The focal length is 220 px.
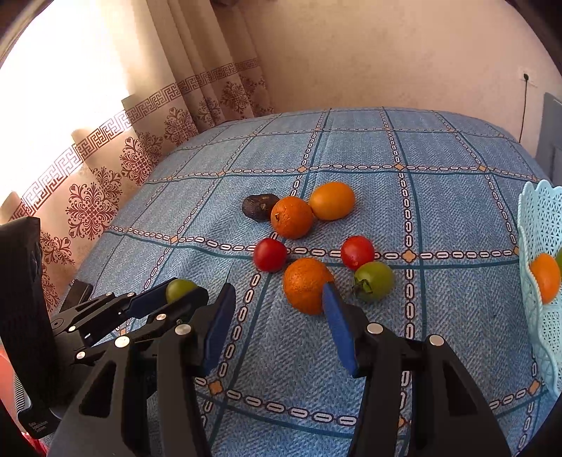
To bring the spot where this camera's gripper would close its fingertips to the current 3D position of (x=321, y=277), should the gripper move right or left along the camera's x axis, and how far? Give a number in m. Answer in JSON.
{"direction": "right", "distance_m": 0.026}

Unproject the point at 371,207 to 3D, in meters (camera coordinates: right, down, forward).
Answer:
(0.092, -0.024, 0.199)

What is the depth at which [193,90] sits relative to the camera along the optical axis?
53.2 centimetres

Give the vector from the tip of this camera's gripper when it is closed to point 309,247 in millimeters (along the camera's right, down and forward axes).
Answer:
(26, -23, 58)

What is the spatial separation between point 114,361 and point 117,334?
17.5 cm

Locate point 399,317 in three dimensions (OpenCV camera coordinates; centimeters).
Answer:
(8.4, 5.9, 12.5)

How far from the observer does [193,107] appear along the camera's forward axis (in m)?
0.560

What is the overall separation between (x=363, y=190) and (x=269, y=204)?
0.335ft

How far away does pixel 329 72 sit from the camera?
814 millimetres

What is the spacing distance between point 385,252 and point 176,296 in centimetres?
17.1

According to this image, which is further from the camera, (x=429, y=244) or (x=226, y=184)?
(x=226, y=184)

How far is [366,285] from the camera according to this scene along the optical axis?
0.129 metres

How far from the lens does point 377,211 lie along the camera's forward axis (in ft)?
0.633

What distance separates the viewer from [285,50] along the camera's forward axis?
78.3 centimetres

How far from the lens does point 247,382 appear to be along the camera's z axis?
0.122m

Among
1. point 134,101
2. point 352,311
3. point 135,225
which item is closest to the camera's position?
point 352,311

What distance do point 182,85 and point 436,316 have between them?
0.756 m

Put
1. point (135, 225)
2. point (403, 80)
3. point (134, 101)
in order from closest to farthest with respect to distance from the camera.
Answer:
point (135, 225) < point (134, 101) < point (403, 80)

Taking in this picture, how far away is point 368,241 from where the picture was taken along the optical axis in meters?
0.153

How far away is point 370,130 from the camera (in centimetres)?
31.1

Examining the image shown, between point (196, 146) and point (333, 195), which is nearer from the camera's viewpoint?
point (333, 195)

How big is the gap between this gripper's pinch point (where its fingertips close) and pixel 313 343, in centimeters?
4.6

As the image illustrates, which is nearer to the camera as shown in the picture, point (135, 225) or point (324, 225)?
point (324, 225)

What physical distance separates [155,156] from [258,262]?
0.593 metres

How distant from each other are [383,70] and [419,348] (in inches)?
43.86

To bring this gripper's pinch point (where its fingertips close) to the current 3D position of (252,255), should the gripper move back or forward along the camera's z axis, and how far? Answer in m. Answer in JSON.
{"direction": "forward", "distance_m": 0.068}

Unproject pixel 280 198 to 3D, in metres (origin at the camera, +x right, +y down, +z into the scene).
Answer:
(0.001, -0.039, 0.247)
